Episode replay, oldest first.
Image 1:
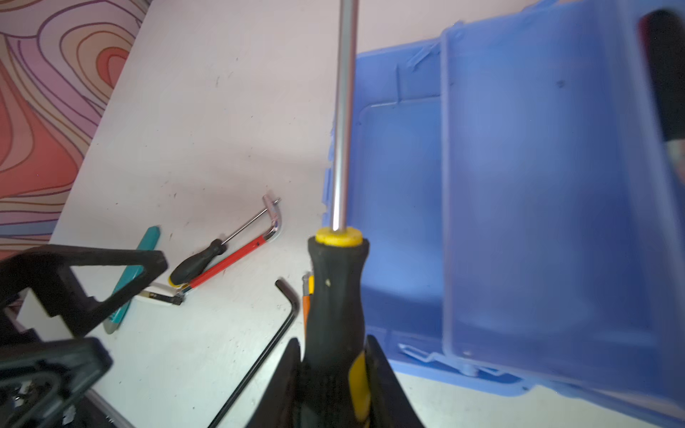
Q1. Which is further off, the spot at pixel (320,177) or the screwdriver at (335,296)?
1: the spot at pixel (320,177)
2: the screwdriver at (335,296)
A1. 1

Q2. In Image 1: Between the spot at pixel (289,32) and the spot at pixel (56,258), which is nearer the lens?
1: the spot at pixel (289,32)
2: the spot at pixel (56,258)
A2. 2

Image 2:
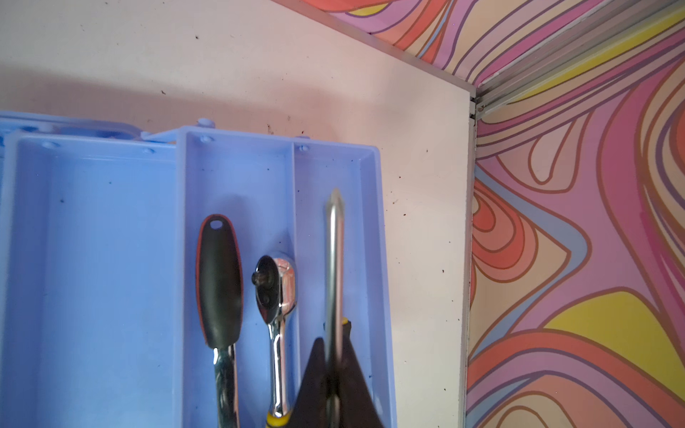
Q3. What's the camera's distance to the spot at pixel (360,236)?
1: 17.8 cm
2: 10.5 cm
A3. 1

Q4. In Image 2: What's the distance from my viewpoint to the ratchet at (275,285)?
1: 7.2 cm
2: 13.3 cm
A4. 2

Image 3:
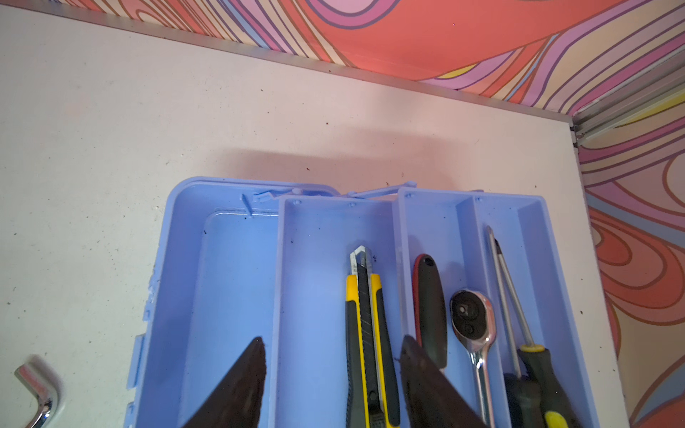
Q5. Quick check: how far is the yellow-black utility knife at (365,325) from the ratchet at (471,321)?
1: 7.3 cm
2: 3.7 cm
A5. 1

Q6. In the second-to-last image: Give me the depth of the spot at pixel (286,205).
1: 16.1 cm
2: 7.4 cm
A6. 1

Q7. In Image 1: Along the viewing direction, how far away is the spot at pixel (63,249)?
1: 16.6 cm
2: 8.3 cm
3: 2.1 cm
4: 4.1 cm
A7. 1

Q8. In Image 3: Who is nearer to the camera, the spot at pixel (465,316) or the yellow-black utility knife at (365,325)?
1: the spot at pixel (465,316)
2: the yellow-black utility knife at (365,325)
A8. 1

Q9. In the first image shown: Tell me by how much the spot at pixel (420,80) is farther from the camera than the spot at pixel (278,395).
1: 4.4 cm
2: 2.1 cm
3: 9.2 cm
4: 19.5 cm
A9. 4

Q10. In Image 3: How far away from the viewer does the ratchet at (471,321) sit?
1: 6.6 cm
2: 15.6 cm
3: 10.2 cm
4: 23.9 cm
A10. 2

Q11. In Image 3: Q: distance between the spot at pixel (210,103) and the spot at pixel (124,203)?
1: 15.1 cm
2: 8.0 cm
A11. 1

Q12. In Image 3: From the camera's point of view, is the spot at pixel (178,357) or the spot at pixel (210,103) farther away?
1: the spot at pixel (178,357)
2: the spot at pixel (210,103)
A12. 2

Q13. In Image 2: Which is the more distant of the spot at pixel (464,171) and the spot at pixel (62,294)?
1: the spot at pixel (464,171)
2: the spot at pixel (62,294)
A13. 1

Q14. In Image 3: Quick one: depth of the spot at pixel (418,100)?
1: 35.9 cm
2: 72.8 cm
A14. 1

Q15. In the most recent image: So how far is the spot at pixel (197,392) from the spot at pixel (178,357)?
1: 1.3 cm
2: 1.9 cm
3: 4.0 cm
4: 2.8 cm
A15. 3

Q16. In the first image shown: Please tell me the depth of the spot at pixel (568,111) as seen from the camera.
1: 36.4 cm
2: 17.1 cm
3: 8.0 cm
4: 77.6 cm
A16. 2

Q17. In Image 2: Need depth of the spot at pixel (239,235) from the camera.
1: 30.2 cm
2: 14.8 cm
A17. 2

